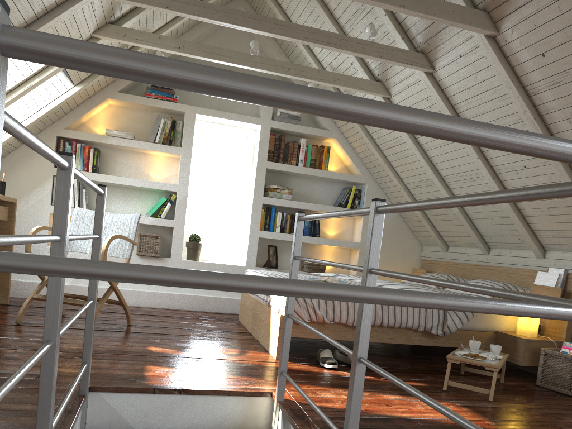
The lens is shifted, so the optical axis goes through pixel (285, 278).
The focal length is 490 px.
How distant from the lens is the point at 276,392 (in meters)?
2.15

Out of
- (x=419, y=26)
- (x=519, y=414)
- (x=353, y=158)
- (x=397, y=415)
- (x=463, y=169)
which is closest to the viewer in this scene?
(x=397, y=415)

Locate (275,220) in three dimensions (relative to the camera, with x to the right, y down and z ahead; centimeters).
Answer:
(-10, -56, 474)

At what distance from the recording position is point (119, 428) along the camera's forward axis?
6.89ft

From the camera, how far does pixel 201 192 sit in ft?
15.9

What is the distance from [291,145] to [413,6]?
2.40 metres

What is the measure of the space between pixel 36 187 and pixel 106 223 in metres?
1.13

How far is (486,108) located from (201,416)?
2415 mm

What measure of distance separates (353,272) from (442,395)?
2.59 m

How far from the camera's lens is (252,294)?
12.4ft

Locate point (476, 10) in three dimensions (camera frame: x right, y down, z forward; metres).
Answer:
(0.96, -1.35, 2.47)

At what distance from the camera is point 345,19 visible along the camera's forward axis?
3.47 meters

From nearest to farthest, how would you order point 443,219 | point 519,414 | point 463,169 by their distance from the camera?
point 519,414
point 463,169
point 443,219

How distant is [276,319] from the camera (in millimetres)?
2979

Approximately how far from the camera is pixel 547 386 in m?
2.94

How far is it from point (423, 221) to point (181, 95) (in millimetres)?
2545

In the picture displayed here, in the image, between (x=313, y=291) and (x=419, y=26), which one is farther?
(x=419, y=26)

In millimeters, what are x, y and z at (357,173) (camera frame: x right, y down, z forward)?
(721, -1053, 4932)

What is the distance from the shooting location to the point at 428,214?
4515 millimetres

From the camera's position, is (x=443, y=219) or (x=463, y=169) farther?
(x=443, y=219)

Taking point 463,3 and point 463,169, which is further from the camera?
point 463,169

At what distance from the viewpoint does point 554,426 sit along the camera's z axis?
7.27ft

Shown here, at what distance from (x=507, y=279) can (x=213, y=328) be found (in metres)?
2.24
